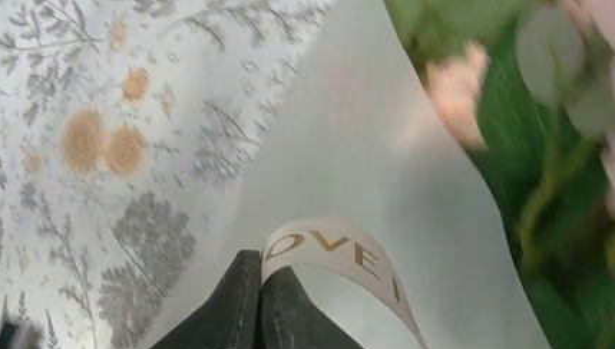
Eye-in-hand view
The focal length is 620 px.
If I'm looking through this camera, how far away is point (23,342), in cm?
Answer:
19
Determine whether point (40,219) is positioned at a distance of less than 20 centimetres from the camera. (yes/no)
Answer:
no
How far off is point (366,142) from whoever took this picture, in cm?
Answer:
27
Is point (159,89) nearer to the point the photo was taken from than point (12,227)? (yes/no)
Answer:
yes
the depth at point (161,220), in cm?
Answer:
33
